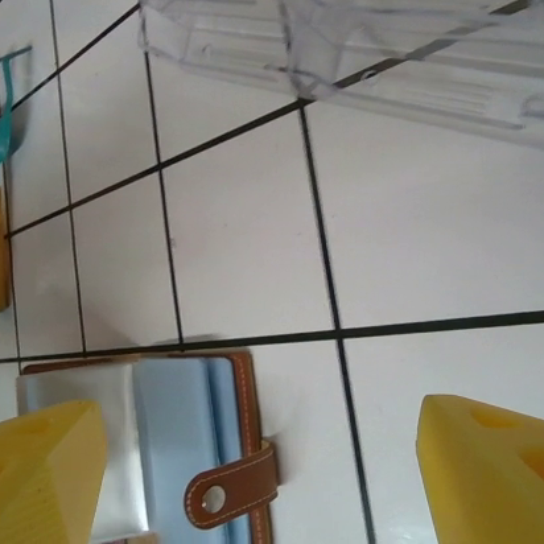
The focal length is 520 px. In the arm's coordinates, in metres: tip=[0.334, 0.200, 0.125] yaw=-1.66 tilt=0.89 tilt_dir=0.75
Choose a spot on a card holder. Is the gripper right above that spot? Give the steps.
Card holder: at (244, 485)
Spot straight below the gripper: (486, 350)
Error right in the picture ≈ -0.094 m
Error up in the picture ≈ -0.061 m
Picture right, in the arm's axes = (cos(yaw), sin(yaw)) = (cos(-1.66), sin(-1.66)) = (-0.089, -0.996)
Picture up, in the arm's axes = (-sin(yaw), cos(yaw)) = (0.996, -0.089)
Move = error right × picture right + error up × picture up = -0.094 × (-0.089, -0.996) + (-0.061) × (0.996, -0.089) = (-0.052, 0.099) m
Target = tip + move = (0.334, 0.200) + (-0.052, 0.099) = (0.282, 0.299) m
Length of the move = √((-0.052)² + 0.099²) = 0.112 m
Lined up (within 0.02 m)? 0.112 ≥ 0.02, so no
